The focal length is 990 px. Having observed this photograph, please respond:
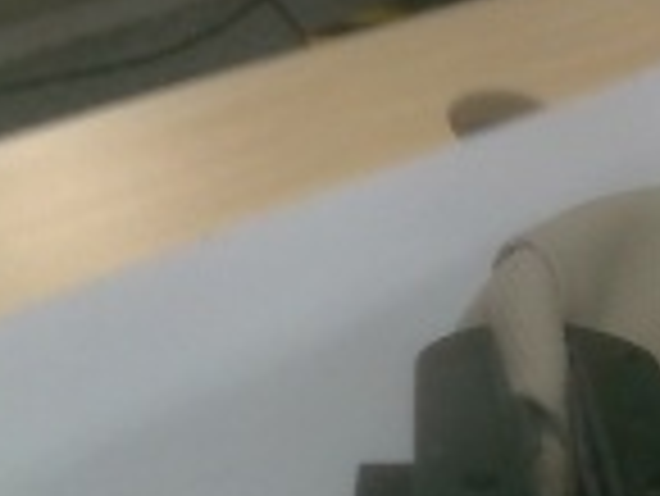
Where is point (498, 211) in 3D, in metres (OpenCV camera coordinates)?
(0.059, -0.012, 0.340)

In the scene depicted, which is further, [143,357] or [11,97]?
[11,97]

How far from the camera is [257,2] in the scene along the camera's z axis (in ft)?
5.773

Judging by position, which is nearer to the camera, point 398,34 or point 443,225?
point 443,225

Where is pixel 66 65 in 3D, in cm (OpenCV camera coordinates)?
(-39.1, -26.9, 157.3)

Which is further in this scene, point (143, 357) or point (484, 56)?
point (484, 56)

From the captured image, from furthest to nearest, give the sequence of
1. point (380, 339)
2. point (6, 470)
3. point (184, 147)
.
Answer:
point (184, 147) → point (380, 339) → point (6, 470)

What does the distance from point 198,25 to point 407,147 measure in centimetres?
135.6

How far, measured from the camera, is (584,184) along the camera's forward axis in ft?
1.163

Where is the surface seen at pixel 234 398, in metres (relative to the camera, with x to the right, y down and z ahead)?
(-0.026, 0.041, 0.272)

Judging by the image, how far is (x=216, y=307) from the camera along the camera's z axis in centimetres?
29.8

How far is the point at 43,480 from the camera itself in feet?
0.819

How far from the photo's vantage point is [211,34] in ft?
5.478

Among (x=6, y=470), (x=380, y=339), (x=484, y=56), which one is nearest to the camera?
(x=6, y=470)

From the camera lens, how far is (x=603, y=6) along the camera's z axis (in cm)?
49.2

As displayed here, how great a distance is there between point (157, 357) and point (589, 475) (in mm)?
211

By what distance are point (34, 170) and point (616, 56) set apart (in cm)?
26.2

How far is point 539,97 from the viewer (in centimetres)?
43.0

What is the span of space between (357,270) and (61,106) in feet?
4.137

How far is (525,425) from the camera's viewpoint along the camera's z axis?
0.091 metres

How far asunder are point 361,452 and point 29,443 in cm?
8.5

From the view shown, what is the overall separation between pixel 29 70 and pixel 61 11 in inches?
6.88

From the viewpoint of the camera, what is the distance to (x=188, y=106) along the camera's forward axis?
1.333 feet
